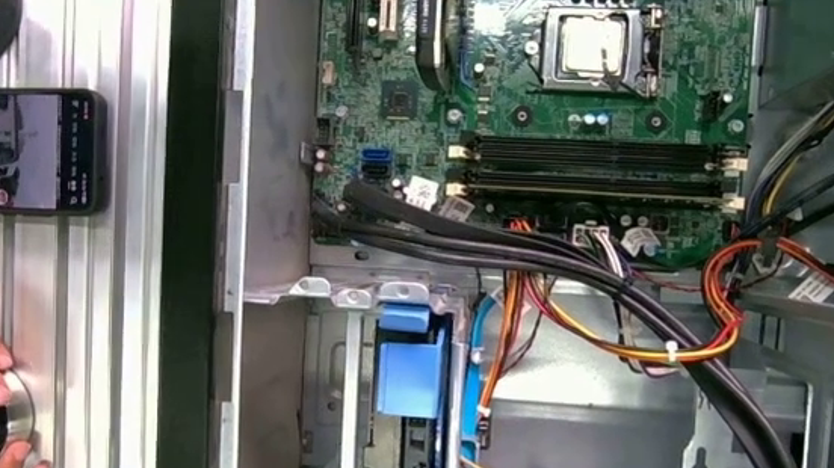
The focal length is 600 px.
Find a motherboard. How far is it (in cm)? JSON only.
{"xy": [541, 67], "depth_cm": 33.7}
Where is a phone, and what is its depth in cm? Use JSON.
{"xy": [24, 147], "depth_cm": 37.7}
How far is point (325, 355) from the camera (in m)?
0.373
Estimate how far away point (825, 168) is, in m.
0.334
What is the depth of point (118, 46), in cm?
38.2
